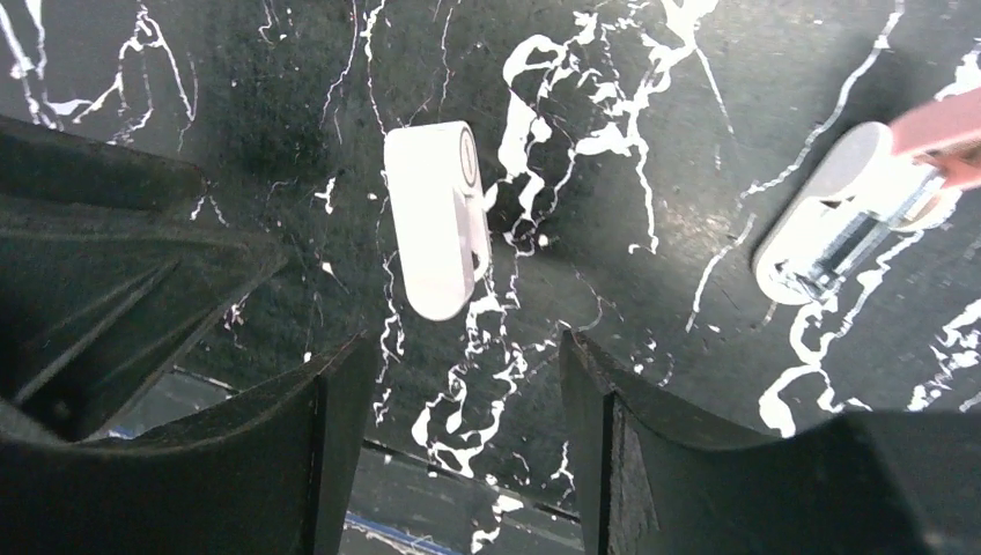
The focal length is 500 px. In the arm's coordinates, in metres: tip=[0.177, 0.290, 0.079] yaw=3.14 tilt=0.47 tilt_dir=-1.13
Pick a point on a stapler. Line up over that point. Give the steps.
Stapler: at (893, 174)
Going straight down, the gripper lands at: (504, 255)
Gap right in the image ≈ 0.121 m
Gap up in the image ≈ 0.046 m
Image right, in the arm's axes = (cos(yaw), sin(yaw)) = (cos(3.14), sin(3.14)) = (-1.000, 0.002)
Image up, in the arm's axes = (-sin(yaw), cos(yaw)) = (-0.002, -1.000)
Move = gap right × image right + gap up × image up = 0.121 × (-1.000, 0.002) + 0.046 × (-0.002, -1.000) = (-0.121, -0.046) m
New position = tip + move = (0.177, 0.290) + (-0.121, -0.046) = (0.056, 0.244) m
Length of the move = √((-0.121)² + (-0.046)²) = 0.129 m
Lined up already (within 0.02 m)? 0.129 ≥ 0.02, so no
